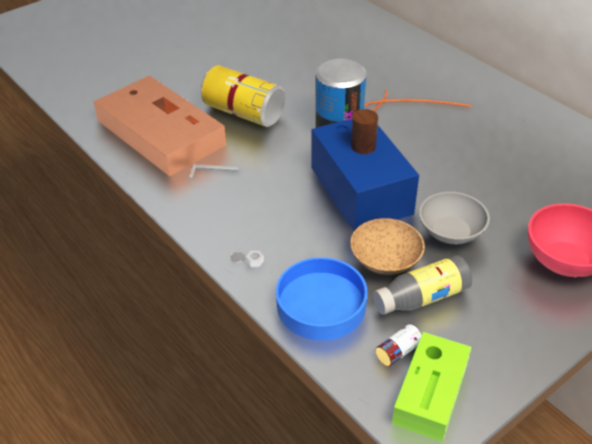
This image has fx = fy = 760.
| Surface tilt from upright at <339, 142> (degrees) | 90 |
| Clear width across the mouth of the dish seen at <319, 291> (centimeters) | 10.4 |
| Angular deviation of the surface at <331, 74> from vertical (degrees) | 90 |
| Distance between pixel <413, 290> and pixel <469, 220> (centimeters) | 17.7 |
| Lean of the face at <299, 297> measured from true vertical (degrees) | 90 |
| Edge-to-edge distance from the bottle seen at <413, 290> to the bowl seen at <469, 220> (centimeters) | 2.7 |
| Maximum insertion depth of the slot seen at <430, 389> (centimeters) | 0.8 |
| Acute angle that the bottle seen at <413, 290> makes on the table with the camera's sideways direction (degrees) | 25 |
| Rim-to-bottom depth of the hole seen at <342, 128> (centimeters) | 0.3 |
